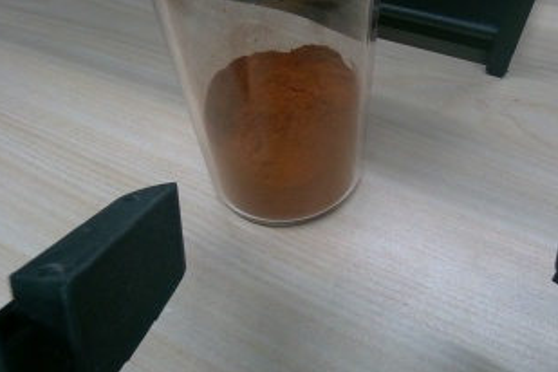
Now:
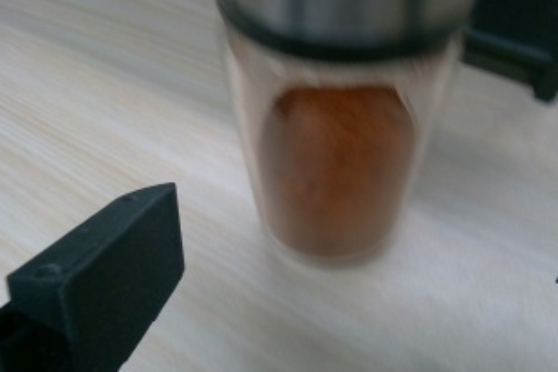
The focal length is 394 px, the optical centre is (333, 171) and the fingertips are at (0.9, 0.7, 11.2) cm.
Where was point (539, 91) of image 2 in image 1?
[490, 65]
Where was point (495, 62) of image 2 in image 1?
[447, 41]
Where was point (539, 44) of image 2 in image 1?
[483, 20]
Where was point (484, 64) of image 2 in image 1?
[439, 47]
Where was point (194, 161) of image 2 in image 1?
[152, 141]
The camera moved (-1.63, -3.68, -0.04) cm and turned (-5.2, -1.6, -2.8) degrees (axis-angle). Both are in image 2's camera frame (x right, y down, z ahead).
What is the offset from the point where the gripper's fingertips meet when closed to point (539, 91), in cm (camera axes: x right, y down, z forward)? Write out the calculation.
Same point in image 1: (490, 65)
Lens distortion: small
Corrected for the turn = (490, 65) rotated by (5.2, 1.6, 2.8) degrees = (514, 33)
Parallax in y = 33 − 91 = -58 px
Pixels from centre = 33 − 171 = -138 px
Depth = (focal length × move down − pixels from centre × move ahead) / parallax = (394 × (-3.68) − (-138) × (-0.04)) / (-58) = (-1449.92 − 5.52) / (-58) = -1455.44 / (-58) = 25.1 cm
Right of the camera = (x − centre x) × depth / focal length = (539 − 333) × 25.1 / 394 = 13.1 cm
Down from the camera = (y − centre y) × depth / focal length = (91 − 171) × 25.1 / 394 = -5.1 cm
From the fingertips = (right, down, depth) − fingertips = (13.1, -5.1, 25.1) − (0.9, 0.7, 11.2) = (12.2, -5.8, 13.9) cm
Between the fingers? no
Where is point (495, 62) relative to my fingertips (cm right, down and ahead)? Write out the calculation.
Same point in image 1: (447, 41)
Lens distortion: small
Corrected for the turn = (447, 41) rotated by (5.2, 1.6, 2.8) degrees = (471, 5)
Parallax in y = 5 − 62 = -57 px
Pixels from centre = 5 − 171 = -166 px
Depth = (focal length × move down − pixels from centre × move ahead) / parallax = (394 × (-3.68) − (-166) × (-0.04)) / (-57) = (-1449.92 − 6.64) / (-57) = -1456.56 / (-57) = 25.6 cm
Right of the camera = (x − centre x) × depth / focal length = (495 − 333) × 25.6 / 394 = 10.5 cm
Down from the camera = (y − centre y) × depth / focal length = (62 − 171) × 25.6 / 394 = -7.1 cm
From the fingertips = (right, down, depth) − fingertips = (10.5, -7.1, 25.6) − (0.9, 0.7, 11.2) = (9.6, -7.8, 14.4) cm
Between the fingers? no
